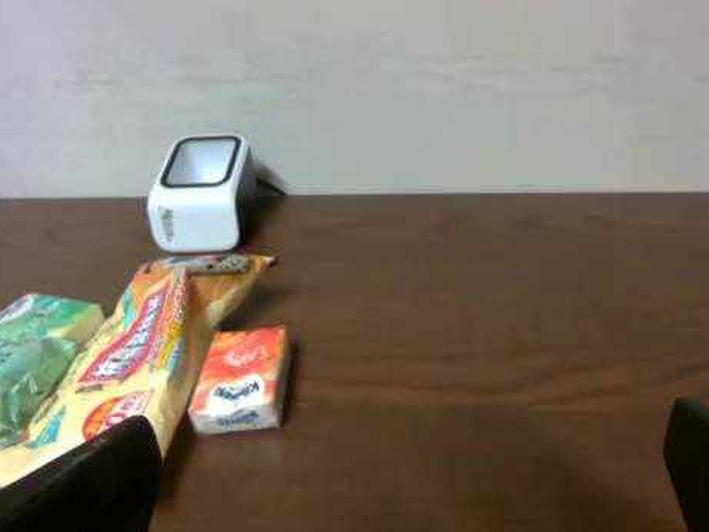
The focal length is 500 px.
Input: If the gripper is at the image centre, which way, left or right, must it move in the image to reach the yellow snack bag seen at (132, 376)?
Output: left
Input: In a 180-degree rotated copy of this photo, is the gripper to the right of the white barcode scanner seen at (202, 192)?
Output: no
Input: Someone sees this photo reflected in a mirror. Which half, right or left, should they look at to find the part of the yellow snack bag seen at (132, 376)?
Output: right
